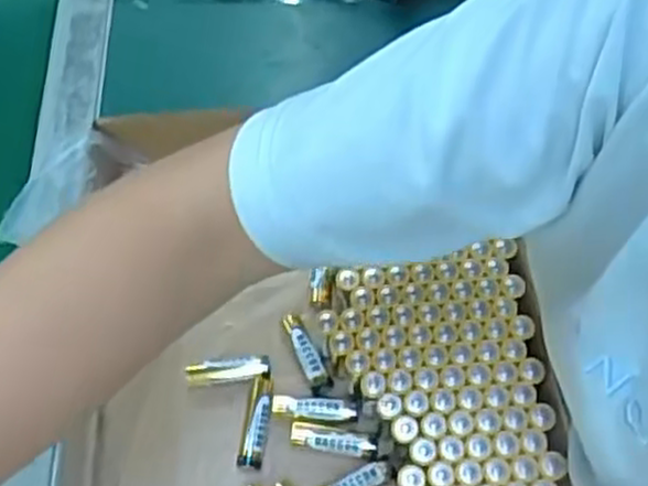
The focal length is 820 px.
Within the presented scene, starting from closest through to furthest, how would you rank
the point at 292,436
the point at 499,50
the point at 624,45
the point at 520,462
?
1. the point at 624,45
2. the point at 499,50
3. the point at 520,462
4. the point at 292,436

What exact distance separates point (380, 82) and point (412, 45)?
0.064 ft

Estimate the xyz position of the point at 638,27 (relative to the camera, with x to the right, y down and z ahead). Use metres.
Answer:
(0.100, -0.069, 0.257)

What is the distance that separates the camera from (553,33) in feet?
0.905

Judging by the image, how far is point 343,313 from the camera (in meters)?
0.464

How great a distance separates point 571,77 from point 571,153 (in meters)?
0.029

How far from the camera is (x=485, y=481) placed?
0.423m

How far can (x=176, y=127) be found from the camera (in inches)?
20.77

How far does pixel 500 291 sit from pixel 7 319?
0.269 meters

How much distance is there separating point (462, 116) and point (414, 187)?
0.032 metres

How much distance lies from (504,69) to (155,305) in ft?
0.566

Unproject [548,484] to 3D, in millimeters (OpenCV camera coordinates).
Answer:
(112, 120, 422)

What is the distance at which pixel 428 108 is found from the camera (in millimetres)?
300

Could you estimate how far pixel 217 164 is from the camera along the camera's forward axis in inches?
14.07

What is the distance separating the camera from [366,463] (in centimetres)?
46.3

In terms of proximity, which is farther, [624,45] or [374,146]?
[374,146]

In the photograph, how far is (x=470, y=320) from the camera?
1.521ft

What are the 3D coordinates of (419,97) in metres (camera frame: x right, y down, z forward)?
(0.036, -0.055, 0.304)

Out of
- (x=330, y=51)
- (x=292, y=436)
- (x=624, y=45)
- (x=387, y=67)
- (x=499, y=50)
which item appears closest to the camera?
(x=624, y=45)

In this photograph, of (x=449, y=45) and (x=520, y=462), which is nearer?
(x=449, y=45)

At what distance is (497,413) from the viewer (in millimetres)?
438

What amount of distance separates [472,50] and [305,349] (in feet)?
0.793

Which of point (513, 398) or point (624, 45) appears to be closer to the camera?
point (624, 45)
